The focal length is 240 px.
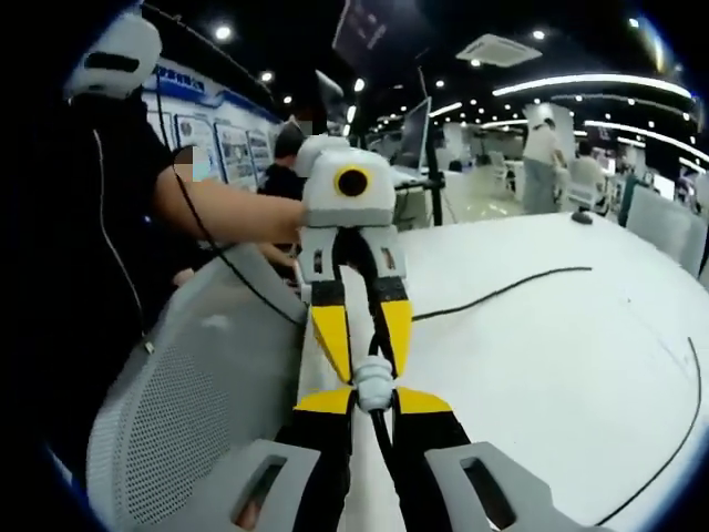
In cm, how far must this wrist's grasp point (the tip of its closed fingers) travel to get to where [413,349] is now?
17.3

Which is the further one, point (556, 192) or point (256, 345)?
point (556, 192)

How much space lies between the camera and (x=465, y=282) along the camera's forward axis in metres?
0.396

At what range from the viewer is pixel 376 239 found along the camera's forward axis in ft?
0.631

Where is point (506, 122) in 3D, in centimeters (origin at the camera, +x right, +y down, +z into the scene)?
(351.1, -374.0, 401.2)

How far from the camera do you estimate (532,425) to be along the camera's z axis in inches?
6.03

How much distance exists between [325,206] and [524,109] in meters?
6.573

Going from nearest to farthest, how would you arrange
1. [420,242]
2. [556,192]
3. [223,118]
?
[420,242] < [223,118] < [556,192]

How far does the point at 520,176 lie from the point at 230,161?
4476 millimetres

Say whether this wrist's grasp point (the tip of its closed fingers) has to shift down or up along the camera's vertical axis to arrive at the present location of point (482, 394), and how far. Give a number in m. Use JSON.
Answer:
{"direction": "down", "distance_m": 0.066}

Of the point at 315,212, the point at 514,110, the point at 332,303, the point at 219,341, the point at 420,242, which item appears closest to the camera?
the point at 332,303

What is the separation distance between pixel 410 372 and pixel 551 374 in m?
0.180

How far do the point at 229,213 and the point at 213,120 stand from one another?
2802mm

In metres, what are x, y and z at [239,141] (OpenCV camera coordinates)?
(-1.630, -1.777, 2.420)

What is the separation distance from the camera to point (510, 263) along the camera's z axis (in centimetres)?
42.9

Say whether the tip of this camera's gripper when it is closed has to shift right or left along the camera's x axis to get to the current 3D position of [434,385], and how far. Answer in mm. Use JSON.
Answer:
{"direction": "right", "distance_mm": 75}

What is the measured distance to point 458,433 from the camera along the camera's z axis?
6.1cm

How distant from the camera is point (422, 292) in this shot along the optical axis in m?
0.394

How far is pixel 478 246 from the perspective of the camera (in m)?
0.516

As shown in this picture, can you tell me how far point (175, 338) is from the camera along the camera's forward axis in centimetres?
18.2

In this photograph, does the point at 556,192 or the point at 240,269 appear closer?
the point at 240,269

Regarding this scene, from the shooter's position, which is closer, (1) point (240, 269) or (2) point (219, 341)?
(2) point (219, 341)

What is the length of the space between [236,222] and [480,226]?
63.6 cm

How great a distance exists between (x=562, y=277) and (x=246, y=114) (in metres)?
3.734

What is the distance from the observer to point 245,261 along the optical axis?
32.2 centimetres

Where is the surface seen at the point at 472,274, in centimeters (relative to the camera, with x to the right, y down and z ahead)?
(21.0, -0.2, 41.7)

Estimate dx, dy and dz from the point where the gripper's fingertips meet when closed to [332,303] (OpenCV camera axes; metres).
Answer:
(-0.023, -0.044, 0.020)
